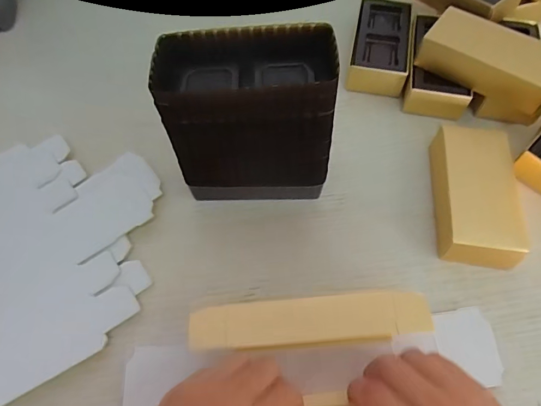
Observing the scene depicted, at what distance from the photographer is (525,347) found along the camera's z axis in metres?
0.282

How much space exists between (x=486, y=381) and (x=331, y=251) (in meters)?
0.135

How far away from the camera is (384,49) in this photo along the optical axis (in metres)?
0.405

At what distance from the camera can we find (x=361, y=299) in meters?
0.271

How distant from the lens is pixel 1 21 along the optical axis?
1.506 feet

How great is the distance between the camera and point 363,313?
0.875 ft

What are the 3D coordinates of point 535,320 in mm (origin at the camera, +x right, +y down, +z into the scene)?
(192, 85, 292)

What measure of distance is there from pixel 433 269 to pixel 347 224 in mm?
73

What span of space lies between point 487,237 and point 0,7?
0.551 m

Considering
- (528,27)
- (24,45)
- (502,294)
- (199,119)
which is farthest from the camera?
(24,45)

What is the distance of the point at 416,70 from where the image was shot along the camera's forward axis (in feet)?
1.250

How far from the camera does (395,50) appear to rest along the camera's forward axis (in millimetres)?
401

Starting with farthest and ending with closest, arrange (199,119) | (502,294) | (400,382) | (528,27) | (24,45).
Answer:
1. (24,45)
2. (528,27)
3. (502,294)
4. (199,119)
5. (400,382)

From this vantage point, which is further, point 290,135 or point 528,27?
point 528,27

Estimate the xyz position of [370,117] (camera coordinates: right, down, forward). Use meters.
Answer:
(0.096, -0.082, 0.388)

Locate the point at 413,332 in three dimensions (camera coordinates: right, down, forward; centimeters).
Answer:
(9.1, 8.3, 25.7)

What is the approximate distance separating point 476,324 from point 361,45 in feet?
0.906

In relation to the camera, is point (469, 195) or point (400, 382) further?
point (469, 195)

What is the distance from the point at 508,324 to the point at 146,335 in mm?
259

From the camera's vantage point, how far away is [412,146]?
375 mm

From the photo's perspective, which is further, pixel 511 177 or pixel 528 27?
pixel 528 27

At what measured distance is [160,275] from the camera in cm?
31.0

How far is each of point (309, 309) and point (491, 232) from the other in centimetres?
14.6
